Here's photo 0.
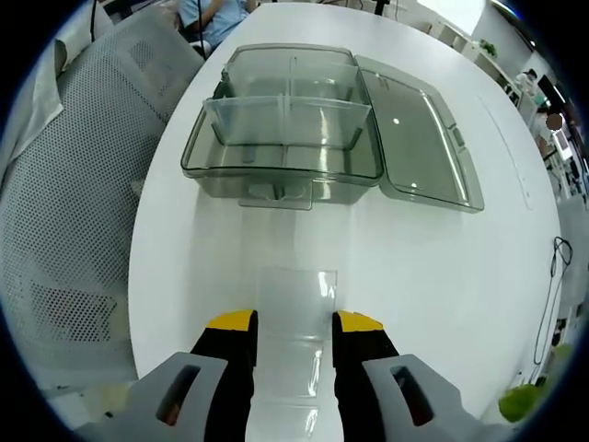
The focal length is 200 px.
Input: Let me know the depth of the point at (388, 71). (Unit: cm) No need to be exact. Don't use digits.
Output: fourteen centimetres
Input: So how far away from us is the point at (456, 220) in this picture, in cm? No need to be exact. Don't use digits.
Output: fourteen centimetres
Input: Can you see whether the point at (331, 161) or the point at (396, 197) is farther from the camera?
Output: the point at (331, 161)
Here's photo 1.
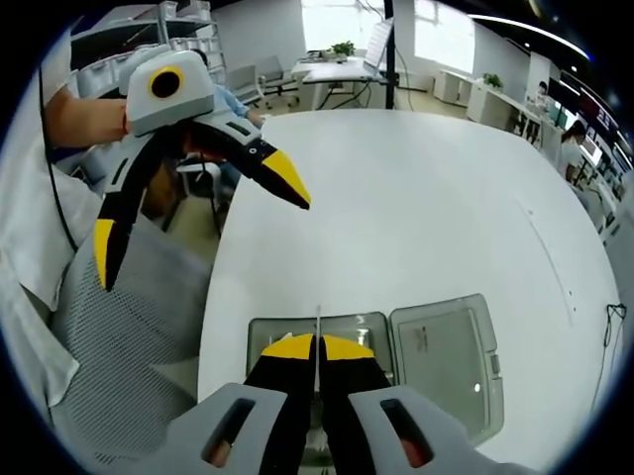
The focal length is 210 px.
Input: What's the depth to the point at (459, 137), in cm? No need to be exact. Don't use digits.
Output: forty-four centimetres
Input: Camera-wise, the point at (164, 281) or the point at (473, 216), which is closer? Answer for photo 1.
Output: the point at (164, 281)
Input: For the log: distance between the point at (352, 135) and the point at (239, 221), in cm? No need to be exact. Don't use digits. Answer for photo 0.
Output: eleven centimetres
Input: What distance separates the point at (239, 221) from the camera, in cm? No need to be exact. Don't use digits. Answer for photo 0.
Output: fourteen centimetres
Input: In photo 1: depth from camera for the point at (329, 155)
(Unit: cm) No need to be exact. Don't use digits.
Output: thirty-nine centimetres
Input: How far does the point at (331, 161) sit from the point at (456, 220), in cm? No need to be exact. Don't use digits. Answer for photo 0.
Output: thirteen centimetres
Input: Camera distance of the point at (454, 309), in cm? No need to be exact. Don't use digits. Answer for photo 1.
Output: seventeen centimetres
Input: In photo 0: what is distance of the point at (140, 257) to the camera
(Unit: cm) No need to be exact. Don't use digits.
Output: thirteen centimetres
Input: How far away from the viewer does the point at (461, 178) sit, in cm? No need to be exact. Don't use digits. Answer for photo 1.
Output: thirty-three centimetres
